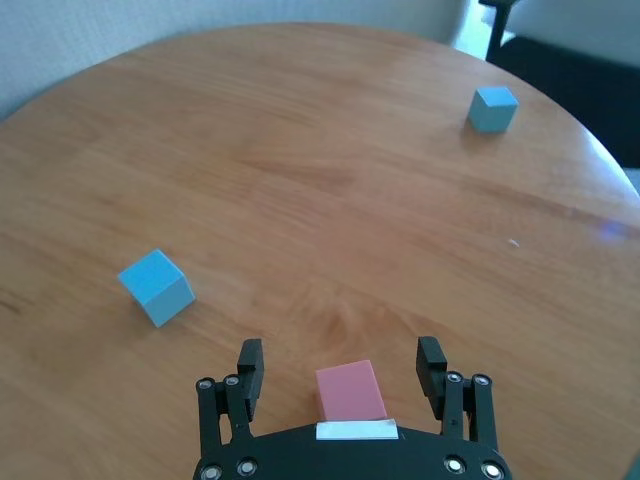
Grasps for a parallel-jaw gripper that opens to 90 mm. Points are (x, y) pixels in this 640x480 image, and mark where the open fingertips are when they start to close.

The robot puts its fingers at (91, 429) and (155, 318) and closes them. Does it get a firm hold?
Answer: No

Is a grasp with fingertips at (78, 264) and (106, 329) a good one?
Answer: No

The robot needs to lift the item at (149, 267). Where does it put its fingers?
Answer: [[131, 341], [174, 253]]

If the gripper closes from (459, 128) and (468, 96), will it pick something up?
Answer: No

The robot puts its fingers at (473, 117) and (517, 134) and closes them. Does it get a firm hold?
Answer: No

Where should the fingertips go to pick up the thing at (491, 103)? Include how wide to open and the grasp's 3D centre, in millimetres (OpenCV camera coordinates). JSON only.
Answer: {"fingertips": [[475, 129], [514, 122]], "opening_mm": 44, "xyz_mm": [174, -114, 376]}

